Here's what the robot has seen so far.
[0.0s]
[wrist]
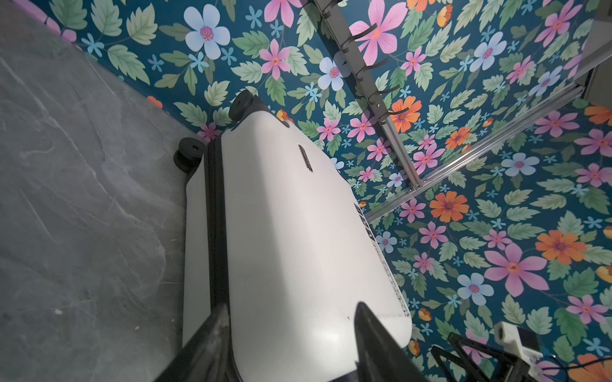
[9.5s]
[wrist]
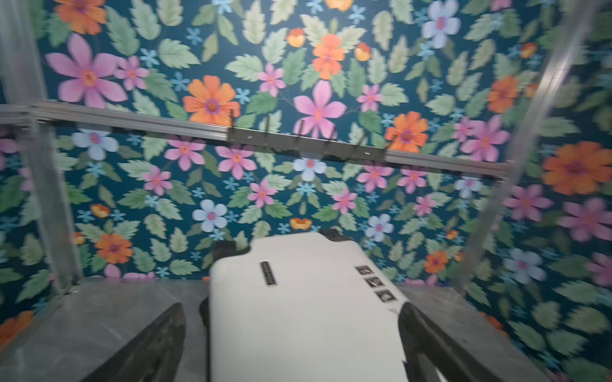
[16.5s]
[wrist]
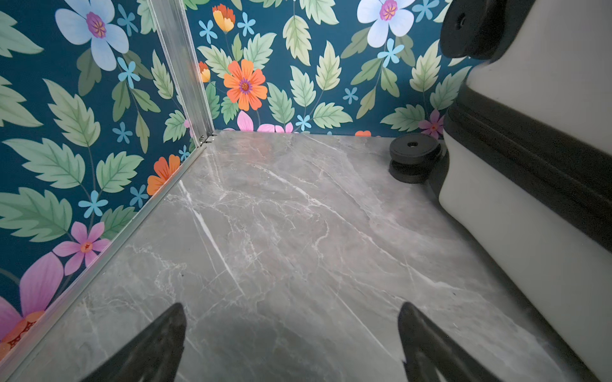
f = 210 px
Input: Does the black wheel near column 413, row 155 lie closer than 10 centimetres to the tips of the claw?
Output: nope
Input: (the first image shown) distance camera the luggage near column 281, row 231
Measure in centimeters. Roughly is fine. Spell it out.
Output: twenty-one centimetres
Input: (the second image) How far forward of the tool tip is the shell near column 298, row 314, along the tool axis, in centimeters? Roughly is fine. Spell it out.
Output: thirteen centimetres
